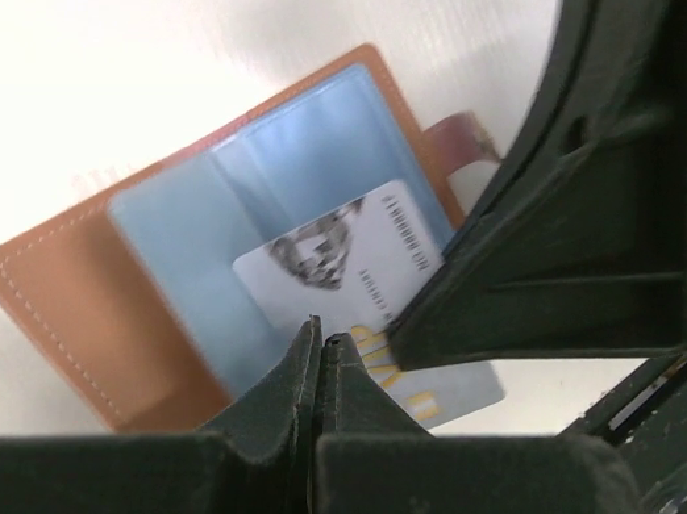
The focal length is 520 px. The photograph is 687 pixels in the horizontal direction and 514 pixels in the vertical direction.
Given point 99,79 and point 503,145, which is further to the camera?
point 503,145

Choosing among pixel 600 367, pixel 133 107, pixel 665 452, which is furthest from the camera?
pixel 665 452

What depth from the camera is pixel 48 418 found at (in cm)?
15.5

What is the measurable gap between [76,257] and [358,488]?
0.502ft

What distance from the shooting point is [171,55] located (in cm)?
17.1

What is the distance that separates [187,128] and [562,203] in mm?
119

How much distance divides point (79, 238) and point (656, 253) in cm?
16.3

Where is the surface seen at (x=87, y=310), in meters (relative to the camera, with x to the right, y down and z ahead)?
(-0.079, 0.017, 0.160)

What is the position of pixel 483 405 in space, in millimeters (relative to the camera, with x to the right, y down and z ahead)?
(46, 49, 167)

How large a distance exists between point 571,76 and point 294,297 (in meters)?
0.094

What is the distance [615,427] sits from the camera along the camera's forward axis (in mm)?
282

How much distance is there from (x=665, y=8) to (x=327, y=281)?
0.331 feet

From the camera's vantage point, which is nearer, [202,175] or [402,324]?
[402,324]

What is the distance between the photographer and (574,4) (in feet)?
0.419

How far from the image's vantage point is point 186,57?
17.3 cm

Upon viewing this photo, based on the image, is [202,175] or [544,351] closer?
[544,351]

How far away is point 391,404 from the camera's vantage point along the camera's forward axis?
89mm

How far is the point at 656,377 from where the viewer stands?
293 mm

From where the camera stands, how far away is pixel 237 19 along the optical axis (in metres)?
0.180

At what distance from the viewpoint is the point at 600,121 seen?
0.362 feet

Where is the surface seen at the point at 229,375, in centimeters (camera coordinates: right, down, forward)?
(-3.9, 4.1, 17.6)

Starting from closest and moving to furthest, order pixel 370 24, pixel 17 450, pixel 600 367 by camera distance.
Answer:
pixel 17 450 < pixel 370 24 < pixel 600 367

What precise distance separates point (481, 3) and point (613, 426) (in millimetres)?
232
